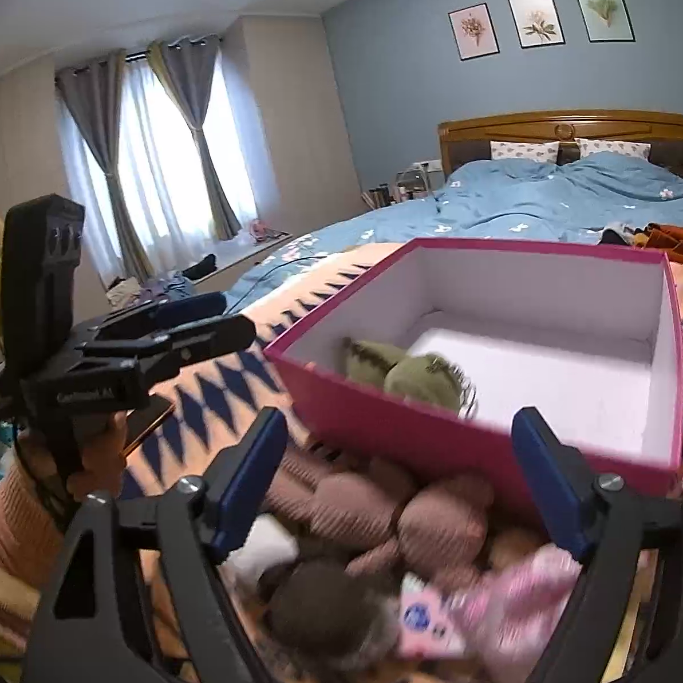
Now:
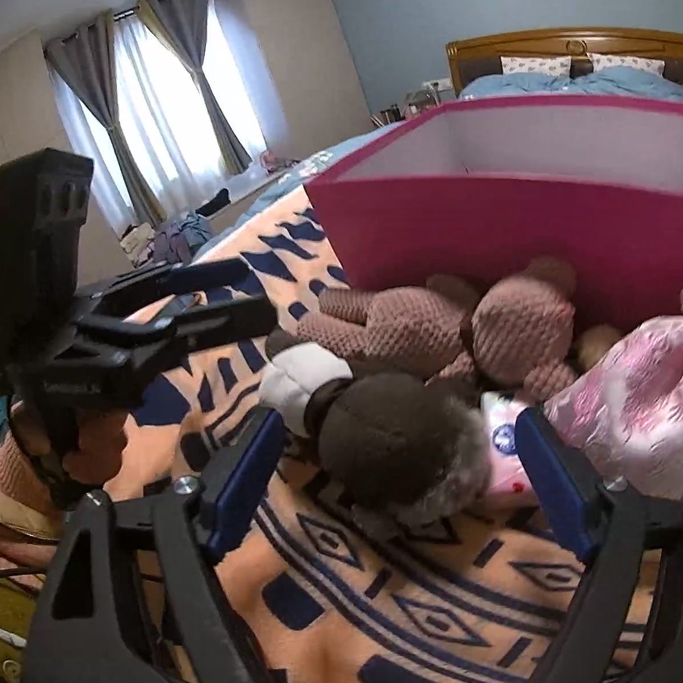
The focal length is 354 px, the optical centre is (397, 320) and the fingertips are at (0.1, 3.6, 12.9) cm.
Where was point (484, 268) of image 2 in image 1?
[418, 464]
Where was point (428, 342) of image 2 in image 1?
[360, 532]
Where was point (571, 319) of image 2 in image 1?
[480, 536]
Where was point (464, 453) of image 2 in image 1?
[375, 633]
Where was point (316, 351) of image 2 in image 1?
[269, 528]
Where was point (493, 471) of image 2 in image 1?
[401, 639]
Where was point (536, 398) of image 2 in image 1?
[444, 590]
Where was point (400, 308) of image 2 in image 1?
[340, 499]
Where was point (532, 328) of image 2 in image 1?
[445, 542]
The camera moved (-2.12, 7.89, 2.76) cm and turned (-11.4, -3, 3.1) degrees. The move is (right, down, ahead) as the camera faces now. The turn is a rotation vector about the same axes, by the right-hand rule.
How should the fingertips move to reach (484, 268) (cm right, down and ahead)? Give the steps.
Match in image 1: (418, 464)
Lens distortion: too large to triangulate
Depth by eye ≈ 20.0 cm
Right of the camera = (x - centre x) * depth / focal length = (484 - 397) * 20.0 / 354 = 4.9 cm
Down from the camera = (y - centre y) * depth / focal length = (268 - 320) * 20.0 / 354 = -2.9 cm
From the fingertips = (right, down, depth) - fingertips = (4.9, -2.9, 20.0) - (0.1, 3.6, 12.9) = (4.8, -6.5, 7.1) cm
Would closing now pinch that exact spot? no
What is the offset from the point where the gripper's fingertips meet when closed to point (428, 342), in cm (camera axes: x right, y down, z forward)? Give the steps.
Match in image 1: (360, 532)
Lens distortion: too large to triangulate
Depth by eye ≈ 18.6 cm
Right of the camera = (x - centre x) * depth / focal length = (428 - 397) * 18.6 / 354 = 1.6 cm
Down from the camera = (y - centre y) * depth / focal length = (342 - 320) * 18.6 / 354 = 1.2 cm
From the fingertips = (right, down, depth) - fingertips = (1.6, 1.2, 18.6) - (0.1, 3.6, 12.9) = (1.5, -2.4, 5.7) cm
Would closing now pinch that exact spot? no
